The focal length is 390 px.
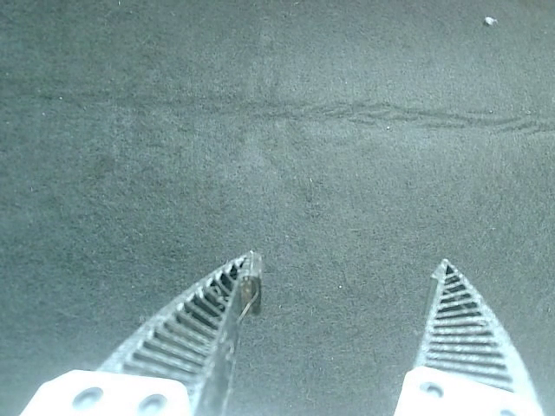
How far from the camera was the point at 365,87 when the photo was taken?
0.836 feet

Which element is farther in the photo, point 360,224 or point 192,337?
point 360,224

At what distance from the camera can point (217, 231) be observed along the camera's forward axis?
19.3cm

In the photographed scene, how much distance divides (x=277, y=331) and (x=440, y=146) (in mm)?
161

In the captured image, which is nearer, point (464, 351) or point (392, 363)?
point (464, 351)

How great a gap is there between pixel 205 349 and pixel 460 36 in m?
0.31

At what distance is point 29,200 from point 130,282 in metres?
0.06

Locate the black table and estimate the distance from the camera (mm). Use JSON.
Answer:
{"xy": [277, 173], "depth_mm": 214}

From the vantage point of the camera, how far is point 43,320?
16.1cm

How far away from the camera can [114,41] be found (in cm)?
21.0

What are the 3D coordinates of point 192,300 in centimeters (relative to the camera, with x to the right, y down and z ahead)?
(-2.5, 2.4, 10.2)

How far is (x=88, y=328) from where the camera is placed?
164mm

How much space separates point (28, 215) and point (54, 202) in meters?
0.01

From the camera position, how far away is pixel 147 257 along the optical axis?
0.591ft

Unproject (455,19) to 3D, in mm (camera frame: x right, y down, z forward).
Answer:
(131, -147, 306)

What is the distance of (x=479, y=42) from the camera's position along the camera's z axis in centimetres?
30.6

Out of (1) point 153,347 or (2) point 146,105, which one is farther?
(2) point 146,105

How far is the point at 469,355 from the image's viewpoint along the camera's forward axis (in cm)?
8.8
